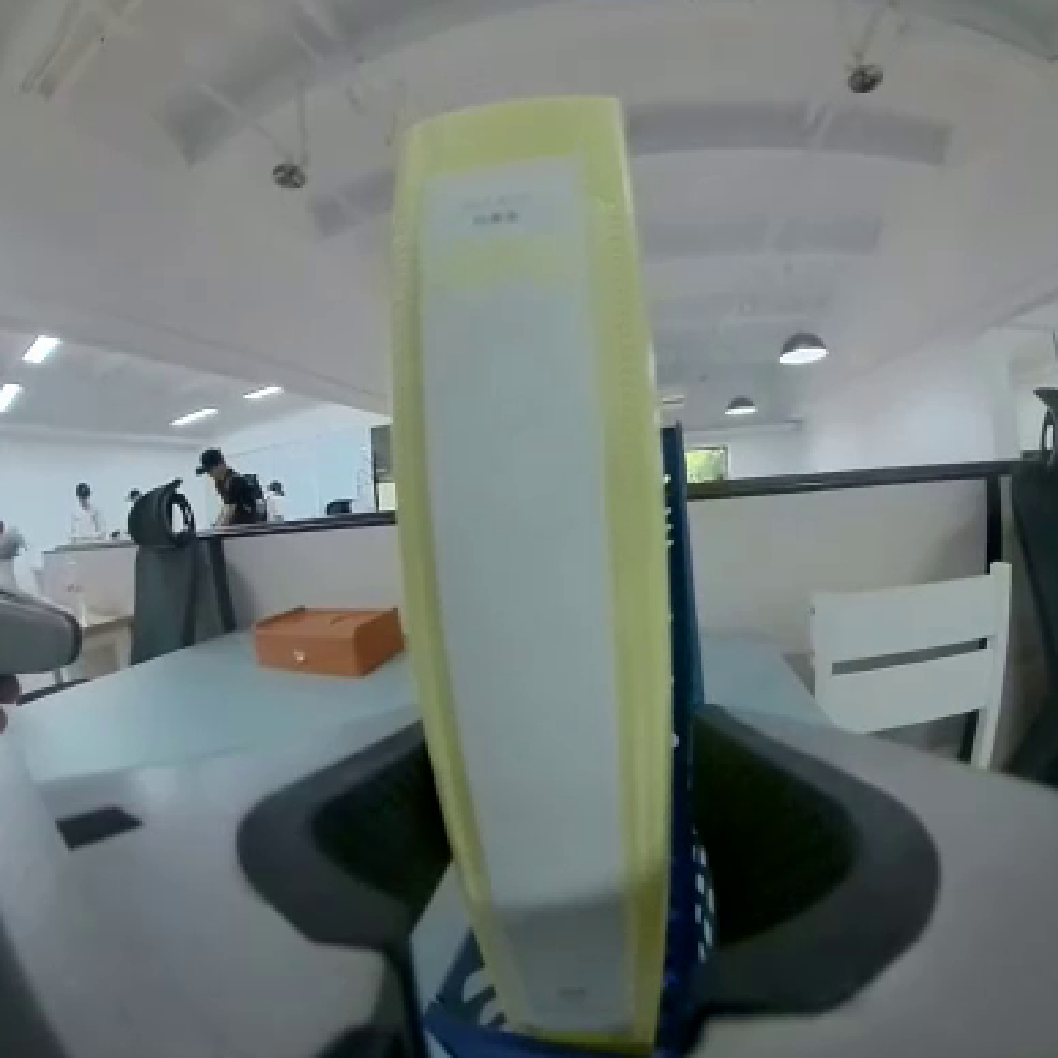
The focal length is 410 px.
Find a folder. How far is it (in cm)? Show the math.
Location: (524, 557)
Opposite edges: (402, 586), (666, 571)
Apparent span = sqrt((666 - 402)^2 + (586 - 571)^2) = 264 px
Real span: about 4.6 cm
Depth = focal length * real span / apparent span = 410 * 4.6 / 264 = 7.1 cm
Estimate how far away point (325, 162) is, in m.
2.085
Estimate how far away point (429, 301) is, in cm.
6.5
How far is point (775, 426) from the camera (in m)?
5.526
